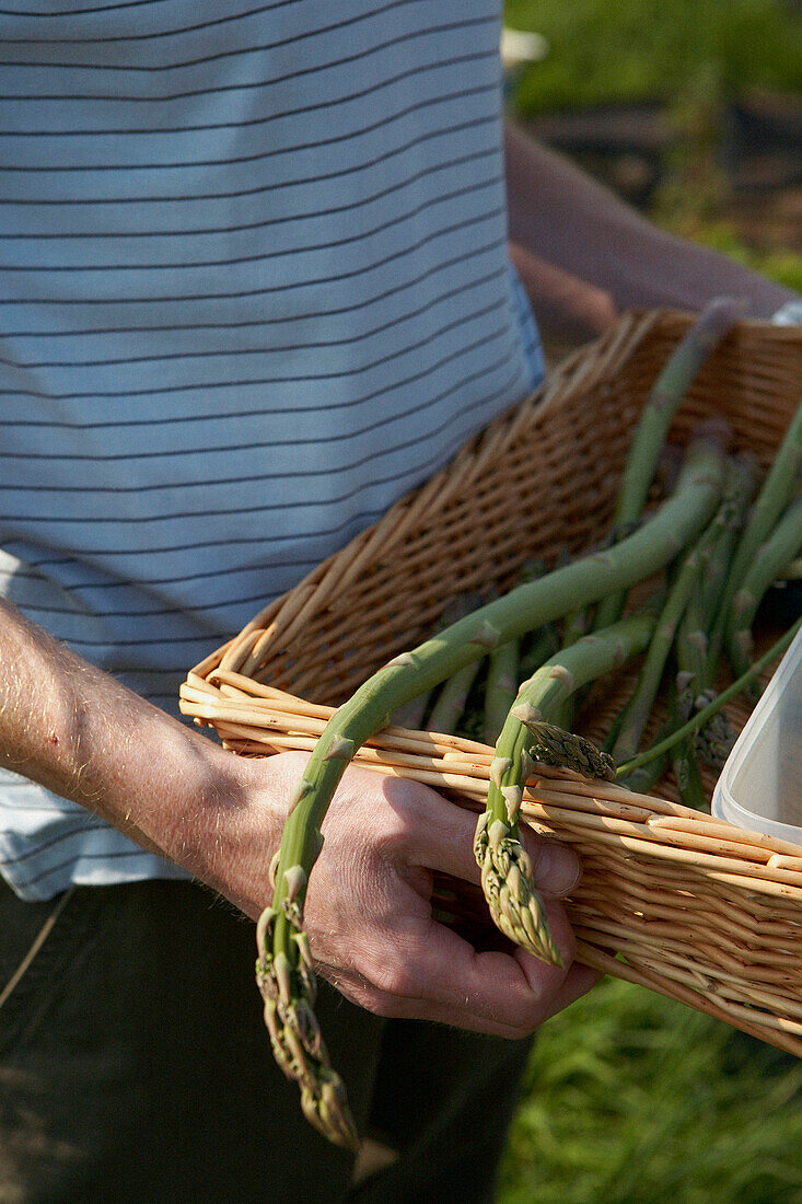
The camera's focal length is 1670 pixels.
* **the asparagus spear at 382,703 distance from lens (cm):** 52.3
